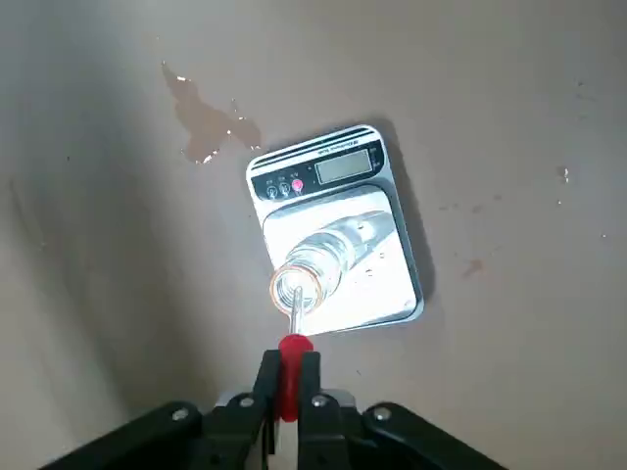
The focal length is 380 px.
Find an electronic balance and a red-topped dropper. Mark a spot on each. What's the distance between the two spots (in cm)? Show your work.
Electronic balance: pixel (338, 228), depth ≈ 37.6 cm
Red-topped dropper: pixel (294, 348), depth ≈ 15.1 cm
Gap in the image plane ≈ 6.1 cm
Depth gap = 37.6 − 15.1 = 22.5 cm
Straight-line distance = √(gap in the image plane² + depth gap²) = √(6.1² + 22.5²) = 23.3 cm
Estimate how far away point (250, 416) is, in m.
0.102
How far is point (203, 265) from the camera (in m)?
0.466
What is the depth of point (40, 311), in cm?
55.6
